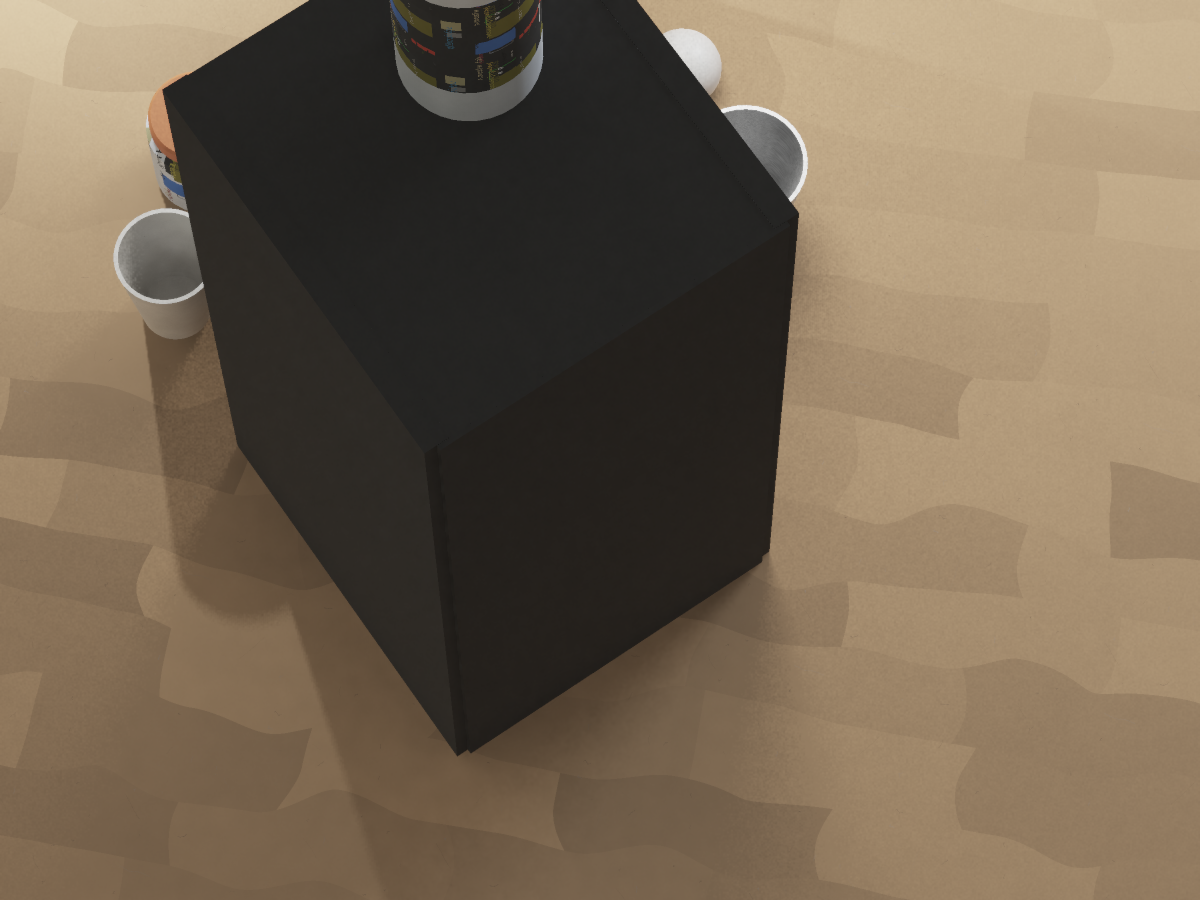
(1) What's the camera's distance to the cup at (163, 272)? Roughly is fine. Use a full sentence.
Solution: The distance from the camera to the cup at (163, 272) is 3.5 m.
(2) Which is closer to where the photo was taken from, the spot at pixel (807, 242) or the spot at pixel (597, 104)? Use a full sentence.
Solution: Looking at the spot at pixel (807, 242) and the spot at pixel (597, 104), the camera sits closer to the spot at pixel (597, 104).
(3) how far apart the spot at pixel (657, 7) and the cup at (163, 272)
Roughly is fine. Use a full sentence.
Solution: A string stretched from the spot at pixel (657, 7) to the cup at (163, 272) would measure 0.4 m.
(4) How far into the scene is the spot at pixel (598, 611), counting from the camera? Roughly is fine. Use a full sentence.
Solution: The distance from the camera to the spot at pixel (598, 611) is 3.3 m.
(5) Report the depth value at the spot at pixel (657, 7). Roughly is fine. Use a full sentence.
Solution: The picture puts the spot at pixel (657, 7) at a depth of 3.6 m.
